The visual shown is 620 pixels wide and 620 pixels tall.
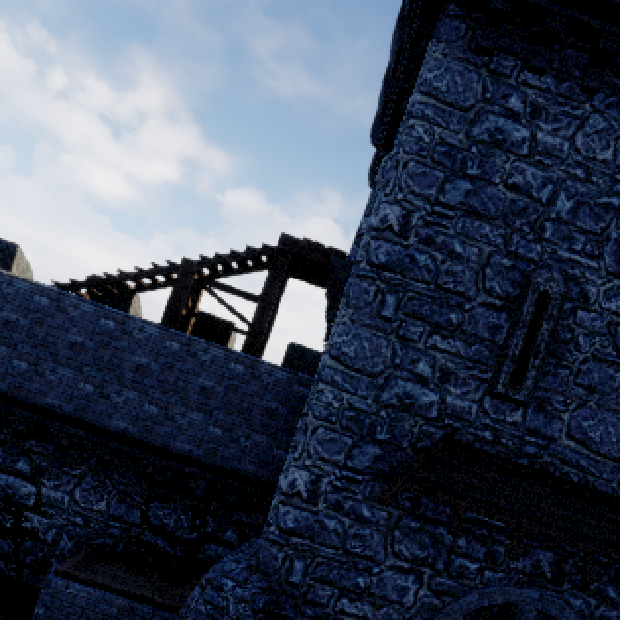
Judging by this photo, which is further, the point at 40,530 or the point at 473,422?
the point at 40,530

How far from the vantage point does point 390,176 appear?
38.6ft

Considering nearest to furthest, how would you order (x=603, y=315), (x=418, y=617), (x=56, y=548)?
1. (x=418, y=617)
2. (x=603, y=315)
3. (x=56, y=548)

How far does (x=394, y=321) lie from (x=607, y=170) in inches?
184

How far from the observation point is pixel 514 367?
36.0 feet

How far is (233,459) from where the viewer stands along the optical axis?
544 inches

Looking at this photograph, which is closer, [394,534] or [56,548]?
[394,534]

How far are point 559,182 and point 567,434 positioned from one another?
449cm

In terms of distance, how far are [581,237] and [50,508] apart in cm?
1258

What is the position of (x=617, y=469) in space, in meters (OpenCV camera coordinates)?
(5.53, 2.88, 10.78)

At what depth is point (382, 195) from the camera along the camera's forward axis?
11769 mm

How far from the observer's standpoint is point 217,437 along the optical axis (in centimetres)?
1390

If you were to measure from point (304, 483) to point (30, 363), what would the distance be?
719 cm

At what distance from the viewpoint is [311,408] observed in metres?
11.1

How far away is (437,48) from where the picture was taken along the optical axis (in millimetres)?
12137

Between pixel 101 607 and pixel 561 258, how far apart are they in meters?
10.8

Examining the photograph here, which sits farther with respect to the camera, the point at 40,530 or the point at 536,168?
the point at 40,530

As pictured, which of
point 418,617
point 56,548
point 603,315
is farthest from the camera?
point 56,548

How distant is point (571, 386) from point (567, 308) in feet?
4.62

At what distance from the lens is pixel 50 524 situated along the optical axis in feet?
46.1

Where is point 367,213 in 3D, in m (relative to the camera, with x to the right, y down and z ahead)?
(1.31, -2.04, 14.78)

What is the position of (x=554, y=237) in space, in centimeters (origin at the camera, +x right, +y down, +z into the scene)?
(437, -121, 1148)

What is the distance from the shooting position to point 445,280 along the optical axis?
11343mm
